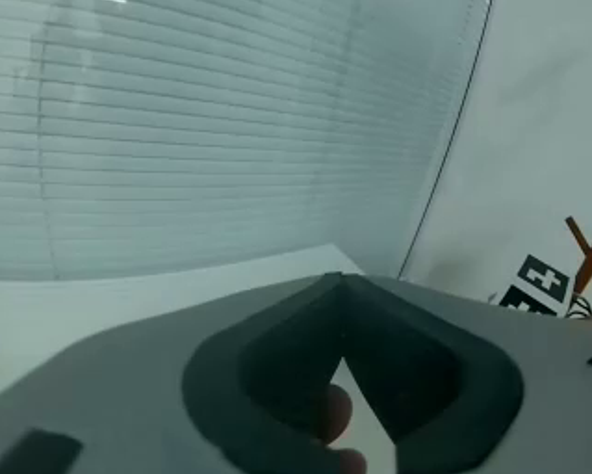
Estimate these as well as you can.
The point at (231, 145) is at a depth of 41.9 cm.
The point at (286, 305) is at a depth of 9.2 cm.
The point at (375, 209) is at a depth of 70.1 cm.
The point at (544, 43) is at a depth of 45.8 cm.
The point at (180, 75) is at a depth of 32.4 cm.
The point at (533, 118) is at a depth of 56.3 cm.
